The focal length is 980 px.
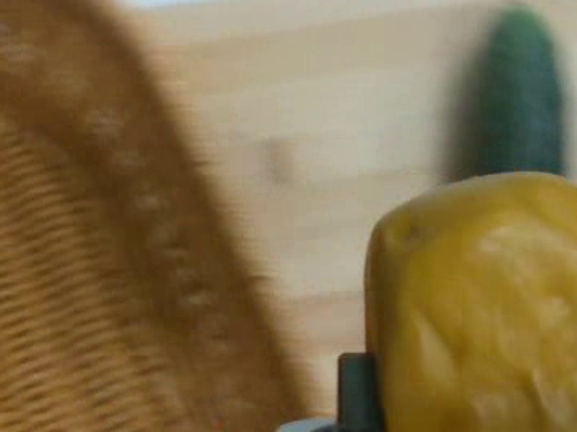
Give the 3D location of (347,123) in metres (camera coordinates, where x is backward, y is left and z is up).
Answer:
(-0.414, -0.025, 0.039)

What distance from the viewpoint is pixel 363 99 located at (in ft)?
1.368

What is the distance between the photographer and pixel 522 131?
38.5 centimetres

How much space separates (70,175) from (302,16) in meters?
0.121

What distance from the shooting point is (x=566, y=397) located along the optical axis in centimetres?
14.2

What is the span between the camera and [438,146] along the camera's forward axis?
1.340 ft

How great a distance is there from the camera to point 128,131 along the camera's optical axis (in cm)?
37.9

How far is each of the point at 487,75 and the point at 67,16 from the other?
0.561 ft

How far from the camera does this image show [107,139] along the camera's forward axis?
1.276 ft

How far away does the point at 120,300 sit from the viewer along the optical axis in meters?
0.383

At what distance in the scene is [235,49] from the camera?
0.426m

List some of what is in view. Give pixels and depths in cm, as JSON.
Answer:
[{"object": "yellow fruit", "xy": [511, 358], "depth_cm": 14.4}]

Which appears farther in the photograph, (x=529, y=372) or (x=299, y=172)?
(x=299, y=172)

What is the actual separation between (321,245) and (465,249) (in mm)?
246

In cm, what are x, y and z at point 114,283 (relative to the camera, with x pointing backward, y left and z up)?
(-38.5, 6.8, -2.7)

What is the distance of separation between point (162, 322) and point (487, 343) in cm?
24.3

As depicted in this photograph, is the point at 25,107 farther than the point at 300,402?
Yes

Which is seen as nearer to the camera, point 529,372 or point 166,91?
point 529,372
